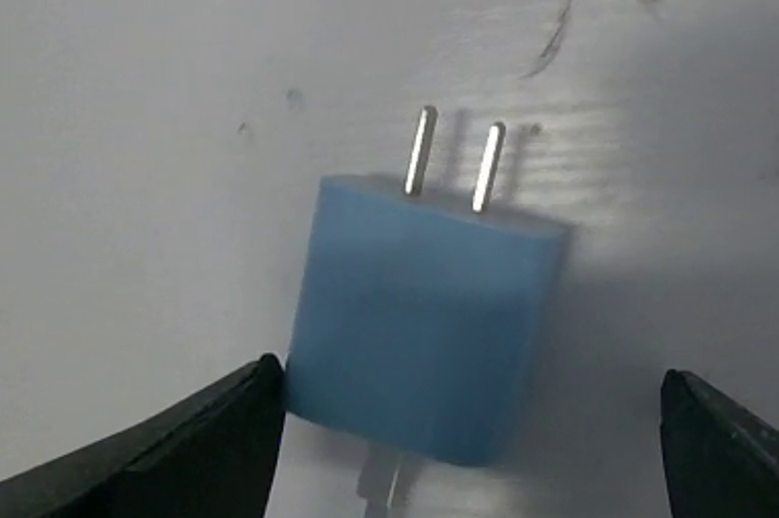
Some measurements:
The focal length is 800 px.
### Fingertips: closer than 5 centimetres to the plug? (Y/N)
Y

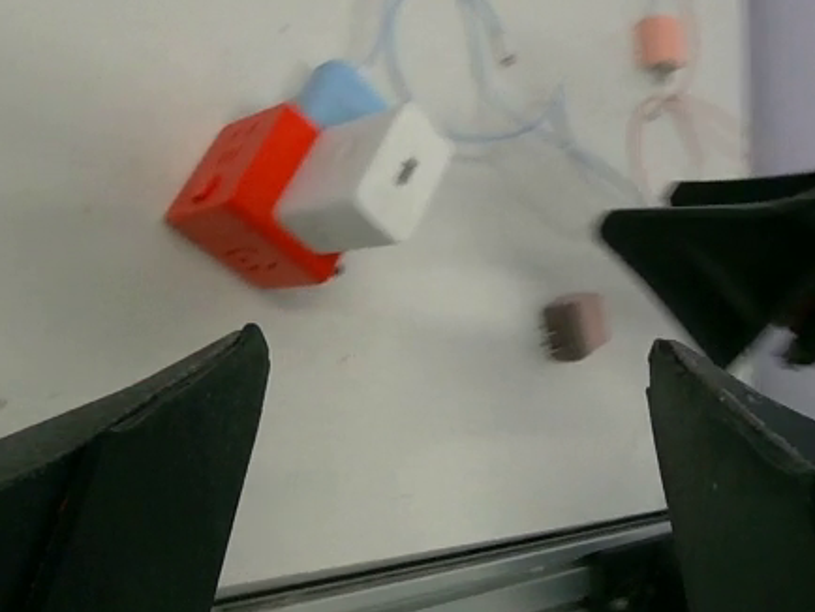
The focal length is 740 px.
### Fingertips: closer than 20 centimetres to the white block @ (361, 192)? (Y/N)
Y

